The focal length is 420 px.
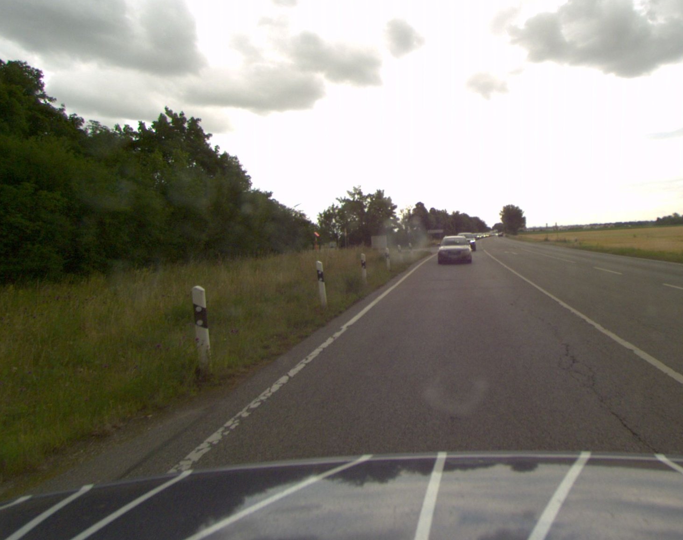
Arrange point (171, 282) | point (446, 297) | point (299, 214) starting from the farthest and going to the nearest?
point (299, 214) > point (171, 282) > point (446, 297)

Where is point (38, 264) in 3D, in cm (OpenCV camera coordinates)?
(-893, -27, 1585)

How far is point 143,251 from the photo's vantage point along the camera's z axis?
2084 cm

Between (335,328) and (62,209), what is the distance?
12.5 meters

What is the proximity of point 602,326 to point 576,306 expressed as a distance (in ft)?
6.62

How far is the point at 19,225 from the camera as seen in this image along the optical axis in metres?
14.6

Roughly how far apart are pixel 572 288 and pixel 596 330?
16.9ft

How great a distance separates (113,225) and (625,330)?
673 inches

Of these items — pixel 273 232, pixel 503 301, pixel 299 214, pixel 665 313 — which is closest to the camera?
pixel 665 313

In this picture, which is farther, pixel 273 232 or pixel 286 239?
pixel 286 239

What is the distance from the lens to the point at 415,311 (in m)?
9.18

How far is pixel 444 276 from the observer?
16.1m

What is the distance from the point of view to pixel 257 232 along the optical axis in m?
28.9

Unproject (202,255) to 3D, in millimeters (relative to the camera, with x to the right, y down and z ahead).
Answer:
(-6742, -832, 24523)

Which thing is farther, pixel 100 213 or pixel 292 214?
pixel 292 214

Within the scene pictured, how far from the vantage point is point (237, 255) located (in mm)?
27491

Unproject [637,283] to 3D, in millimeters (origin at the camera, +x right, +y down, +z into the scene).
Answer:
(8892, 468, 11135)

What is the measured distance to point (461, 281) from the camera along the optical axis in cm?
1424

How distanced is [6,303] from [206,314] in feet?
16.0

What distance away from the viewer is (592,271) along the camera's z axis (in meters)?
14.9

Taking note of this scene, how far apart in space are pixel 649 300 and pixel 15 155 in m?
18.9

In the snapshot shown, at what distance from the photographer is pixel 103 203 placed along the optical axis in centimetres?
1686

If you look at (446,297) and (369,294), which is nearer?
(446,297)
